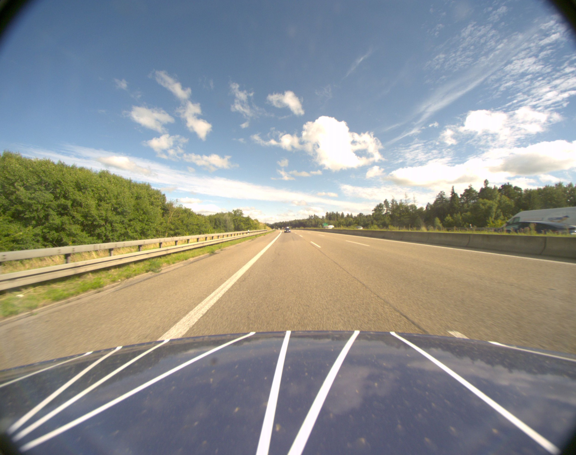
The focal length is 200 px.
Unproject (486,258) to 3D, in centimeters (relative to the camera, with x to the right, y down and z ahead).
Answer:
(876, 126, 898)

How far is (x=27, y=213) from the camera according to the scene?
18.9 m

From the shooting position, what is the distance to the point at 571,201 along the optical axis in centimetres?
6977

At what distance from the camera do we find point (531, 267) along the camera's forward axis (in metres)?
6.95

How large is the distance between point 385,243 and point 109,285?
56.2 ft

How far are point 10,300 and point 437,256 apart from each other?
14.1 meters

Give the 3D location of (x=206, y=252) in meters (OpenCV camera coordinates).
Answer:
(-5.27, 1.45, 12.86)

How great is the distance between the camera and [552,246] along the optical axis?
325 inches

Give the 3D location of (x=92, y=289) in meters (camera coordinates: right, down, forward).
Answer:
(-5.21, 1.58, 5.36)

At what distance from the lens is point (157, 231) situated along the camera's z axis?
1249 inches

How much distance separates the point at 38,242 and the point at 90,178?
8058 mm

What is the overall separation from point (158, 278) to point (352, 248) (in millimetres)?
11437

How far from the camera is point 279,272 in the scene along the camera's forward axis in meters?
7.43

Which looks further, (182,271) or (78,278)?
(182,271)

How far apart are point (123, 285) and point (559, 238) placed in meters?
16.3

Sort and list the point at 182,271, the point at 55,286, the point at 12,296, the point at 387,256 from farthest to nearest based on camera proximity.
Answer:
1. the point at 387,256
2. the point at 182,271
3. the point at 55,286
4. the point at 12,296

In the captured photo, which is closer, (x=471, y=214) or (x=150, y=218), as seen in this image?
(x=150, y=218)

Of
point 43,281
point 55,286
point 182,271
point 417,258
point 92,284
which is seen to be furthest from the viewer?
point 417,258

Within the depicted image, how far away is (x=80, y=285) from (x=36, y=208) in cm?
2169

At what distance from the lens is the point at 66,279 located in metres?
5.11

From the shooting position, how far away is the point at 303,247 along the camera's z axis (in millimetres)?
15837

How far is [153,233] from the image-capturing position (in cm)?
2840

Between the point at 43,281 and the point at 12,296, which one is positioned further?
the point at 43,281
